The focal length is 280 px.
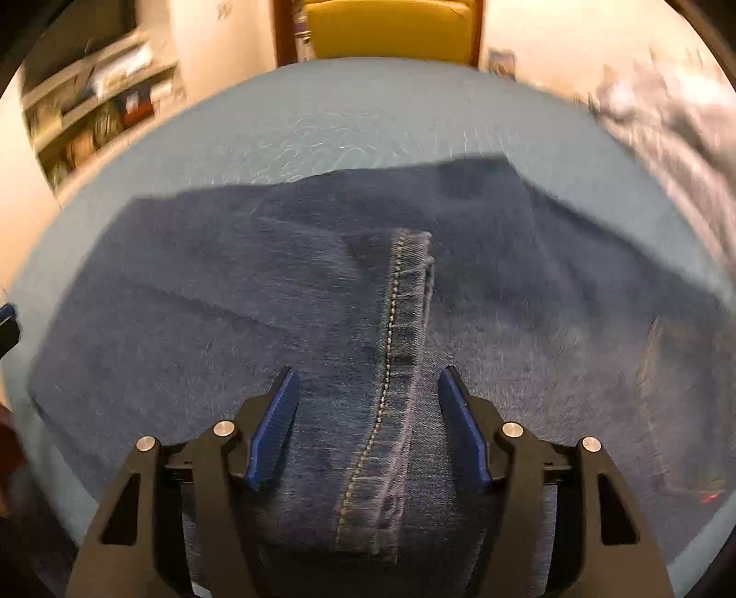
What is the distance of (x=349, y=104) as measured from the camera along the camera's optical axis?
39.7 cm

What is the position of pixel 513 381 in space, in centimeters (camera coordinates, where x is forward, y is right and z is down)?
(12.0, 6.9, 3.8)

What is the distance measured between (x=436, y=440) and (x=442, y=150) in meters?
0.30

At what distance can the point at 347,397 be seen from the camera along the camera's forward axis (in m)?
0.10

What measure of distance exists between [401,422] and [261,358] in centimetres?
6.5

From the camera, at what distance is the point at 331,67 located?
720mm

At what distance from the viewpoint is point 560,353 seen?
12.7 centimetres

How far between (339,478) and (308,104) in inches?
21.37

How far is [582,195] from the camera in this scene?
251 millimetres

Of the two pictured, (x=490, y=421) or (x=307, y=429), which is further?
(x=307, y=429)

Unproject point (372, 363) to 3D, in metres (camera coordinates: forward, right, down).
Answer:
(0.110, 0.001, 0.024)

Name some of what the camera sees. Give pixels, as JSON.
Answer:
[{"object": "stitched hem", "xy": [405, 295]}, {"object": "jeans", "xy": [322, 299]}]

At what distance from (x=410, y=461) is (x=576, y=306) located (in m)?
0.14

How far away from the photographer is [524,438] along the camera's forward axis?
59mm

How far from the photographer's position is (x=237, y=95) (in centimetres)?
55.9

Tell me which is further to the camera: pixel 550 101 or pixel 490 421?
pixel 550 101

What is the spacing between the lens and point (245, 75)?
56.10 inches

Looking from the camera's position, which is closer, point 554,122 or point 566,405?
point 566,405
